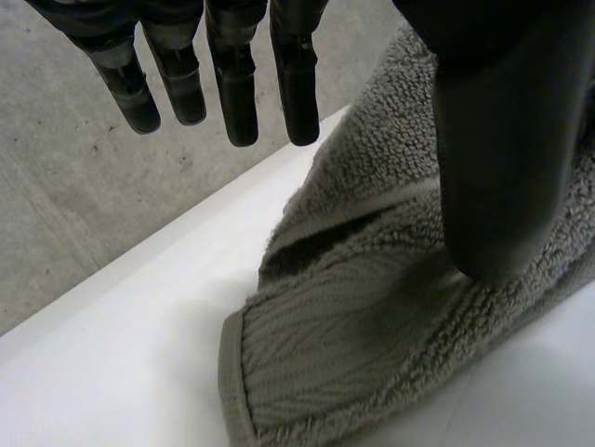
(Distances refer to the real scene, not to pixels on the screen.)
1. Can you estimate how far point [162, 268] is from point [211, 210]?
Point [211, 210] and point [162, 268] sit about 0.146 m from each other.
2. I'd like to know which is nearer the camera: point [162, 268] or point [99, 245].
Depth-wise, of point [162, 268] and point [99, 245], the nearer is point [162, 268].
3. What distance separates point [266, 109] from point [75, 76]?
In the real scene, point [266, 109] and point [75, 76] are separated by 0.335 m, point to point.
